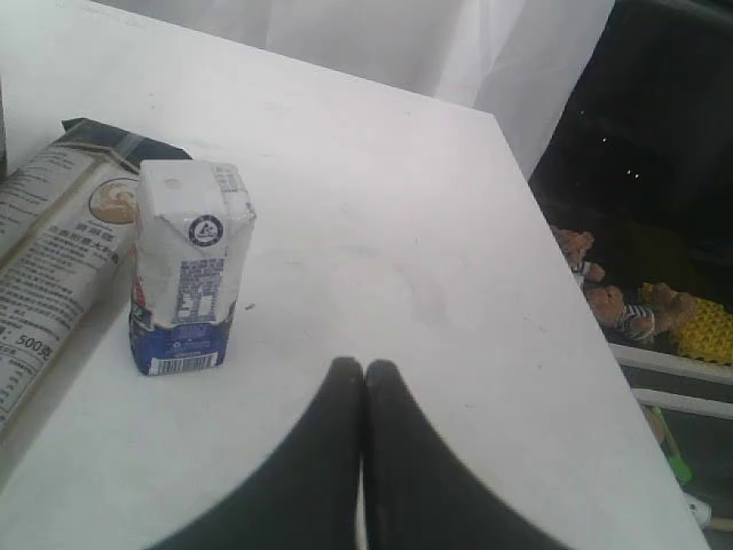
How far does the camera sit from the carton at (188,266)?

Maybe 24.8cm.

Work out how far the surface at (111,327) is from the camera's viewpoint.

Its depth is about 30.8cm.

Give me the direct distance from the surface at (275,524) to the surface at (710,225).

They're about 253.0cm apart.

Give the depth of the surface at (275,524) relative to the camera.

Close to 6.2cm.

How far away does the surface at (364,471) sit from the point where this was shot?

Estimated at 9.9cm.

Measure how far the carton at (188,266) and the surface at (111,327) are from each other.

Looks like 9.2cm.

